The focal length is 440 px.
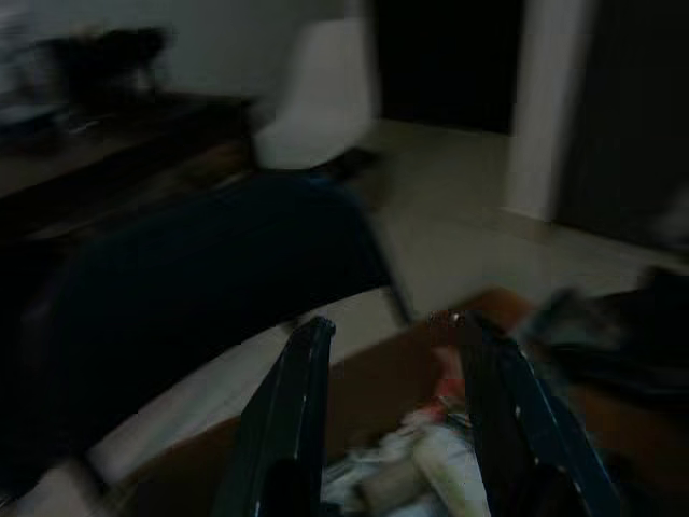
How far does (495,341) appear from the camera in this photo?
9.1cm

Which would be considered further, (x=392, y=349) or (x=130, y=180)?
(x=130, y=180)

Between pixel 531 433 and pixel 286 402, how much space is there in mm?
40

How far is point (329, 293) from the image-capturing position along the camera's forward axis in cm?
57.2

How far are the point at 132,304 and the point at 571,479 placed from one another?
1.511 feet

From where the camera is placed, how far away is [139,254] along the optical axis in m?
0.455

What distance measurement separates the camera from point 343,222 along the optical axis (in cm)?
56.1

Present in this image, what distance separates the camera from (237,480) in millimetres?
65

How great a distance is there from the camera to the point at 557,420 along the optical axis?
2.87 inches

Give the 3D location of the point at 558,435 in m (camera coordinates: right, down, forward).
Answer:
(0.033, 0.028, 0.070)

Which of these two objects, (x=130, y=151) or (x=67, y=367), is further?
(x=130, y=151)

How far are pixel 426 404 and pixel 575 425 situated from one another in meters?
0.501

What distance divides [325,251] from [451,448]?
0.265 metres

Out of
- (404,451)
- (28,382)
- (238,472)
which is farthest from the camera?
(404,451)

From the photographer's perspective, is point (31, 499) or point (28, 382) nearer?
point (28, 382)

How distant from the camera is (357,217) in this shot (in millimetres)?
569

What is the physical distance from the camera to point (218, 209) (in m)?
0.497

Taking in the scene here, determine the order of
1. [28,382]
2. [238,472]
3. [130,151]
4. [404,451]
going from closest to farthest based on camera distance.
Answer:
1. [238,472]
2. [28,382]
3. [404,451]
4. [130,151]

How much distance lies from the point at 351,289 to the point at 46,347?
33.6 centimetres

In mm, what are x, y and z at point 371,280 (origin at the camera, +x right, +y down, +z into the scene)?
(31, 27, 589)

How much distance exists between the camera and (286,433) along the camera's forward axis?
7.0 cm

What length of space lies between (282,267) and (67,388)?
247 mm

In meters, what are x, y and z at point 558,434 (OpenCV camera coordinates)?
(0.033, 0.028, 0.070)
